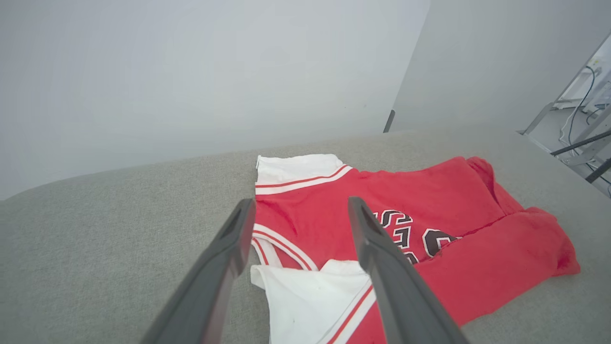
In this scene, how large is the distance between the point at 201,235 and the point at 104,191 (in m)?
0.184

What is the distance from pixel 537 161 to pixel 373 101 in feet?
1.355

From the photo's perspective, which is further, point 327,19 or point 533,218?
point 327,19

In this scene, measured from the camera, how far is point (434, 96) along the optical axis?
87.6cm

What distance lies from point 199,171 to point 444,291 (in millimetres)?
372

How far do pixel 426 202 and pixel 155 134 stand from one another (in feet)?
1.844

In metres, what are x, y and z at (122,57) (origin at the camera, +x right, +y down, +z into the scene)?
(-0.333, -0.198, 0.413)

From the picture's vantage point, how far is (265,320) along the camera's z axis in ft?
0.748

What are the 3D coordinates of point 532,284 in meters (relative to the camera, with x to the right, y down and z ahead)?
(0.269, 0.141, 0.260)

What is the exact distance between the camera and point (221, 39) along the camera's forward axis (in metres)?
0.457

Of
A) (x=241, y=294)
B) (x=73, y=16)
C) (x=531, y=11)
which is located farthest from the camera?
(x=531, y=11)

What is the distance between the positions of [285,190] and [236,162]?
13.0 cm

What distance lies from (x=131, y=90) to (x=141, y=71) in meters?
0.044

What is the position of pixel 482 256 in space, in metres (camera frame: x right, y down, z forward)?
(0.209, 0.107, 0.268)

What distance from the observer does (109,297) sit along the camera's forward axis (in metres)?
0.229

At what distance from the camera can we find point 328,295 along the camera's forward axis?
0.749 ft

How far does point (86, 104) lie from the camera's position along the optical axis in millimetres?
434

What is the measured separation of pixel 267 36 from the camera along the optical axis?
1.590ft

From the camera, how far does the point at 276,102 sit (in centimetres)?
59.1

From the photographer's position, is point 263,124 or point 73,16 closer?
point 73,16

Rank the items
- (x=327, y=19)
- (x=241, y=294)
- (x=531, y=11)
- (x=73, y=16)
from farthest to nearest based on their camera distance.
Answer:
(x=531, y=11) > (x=327, y=19) > (x=73, y=16) > (x=241, y=294)

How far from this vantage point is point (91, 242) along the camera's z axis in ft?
0.897

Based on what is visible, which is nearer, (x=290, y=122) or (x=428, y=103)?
(x=290, y=122)
